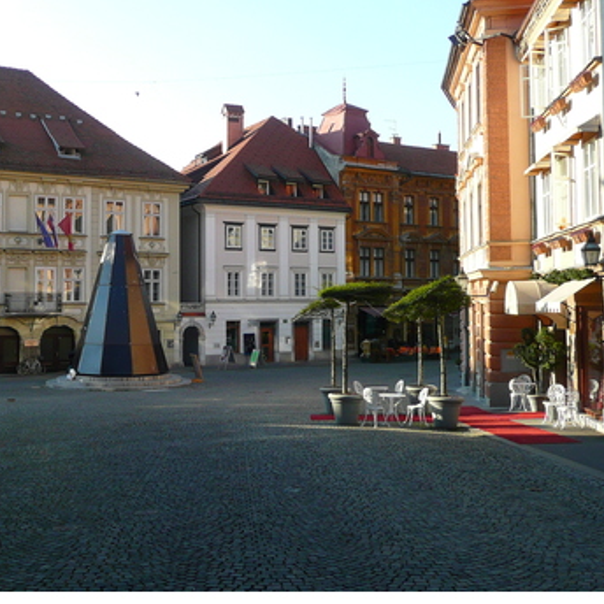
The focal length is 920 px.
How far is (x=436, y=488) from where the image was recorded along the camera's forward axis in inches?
487

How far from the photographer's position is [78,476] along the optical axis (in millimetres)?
13080

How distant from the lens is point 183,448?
53.8 ft

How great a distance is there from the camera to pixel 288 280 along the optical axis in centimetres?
5293

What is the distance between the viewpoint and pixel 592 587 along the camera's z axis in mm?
7763

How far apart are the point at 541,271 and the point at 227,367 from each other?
2655 cm

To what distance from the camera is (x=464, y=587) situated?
7672mm

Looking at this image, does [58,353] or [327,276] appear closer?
[58,353]

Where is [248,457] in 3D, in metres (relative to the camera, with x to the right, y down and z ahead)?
(-0.88, 2.52, 15.16)

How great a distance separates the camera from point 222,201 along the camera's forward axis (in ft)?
165

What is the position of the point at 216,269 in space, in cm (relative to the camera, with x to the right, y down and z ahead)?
(-464, -177, 5006)

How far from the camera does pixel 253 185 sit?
52.4 meters

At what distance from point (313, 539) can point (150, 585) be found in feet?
7.10

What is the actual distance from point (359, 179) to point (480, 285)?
109ft

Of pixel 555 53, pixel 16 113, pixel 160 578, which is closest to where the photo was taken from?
pixel 160 578

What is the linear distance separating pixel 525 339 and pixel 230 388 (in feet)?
41.7

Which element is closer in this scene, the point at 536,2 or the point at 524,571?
the point at 524,571

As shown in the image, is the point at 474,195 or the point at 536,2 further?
the point at 474,195

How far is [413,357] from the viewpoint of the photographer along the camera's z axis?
5673 centimetres

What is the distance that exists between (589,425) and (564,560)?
1158 cm

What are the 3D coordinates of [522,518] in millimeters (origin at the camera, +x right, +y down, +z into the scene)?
(2377, 2347, 10491)

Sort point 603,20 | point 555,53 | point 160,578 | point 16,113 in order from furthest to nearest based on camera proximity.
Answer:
point 16,113 → point 555,53 → point 603,20 → point 160,578

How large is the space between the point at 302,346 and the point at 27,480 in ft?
133
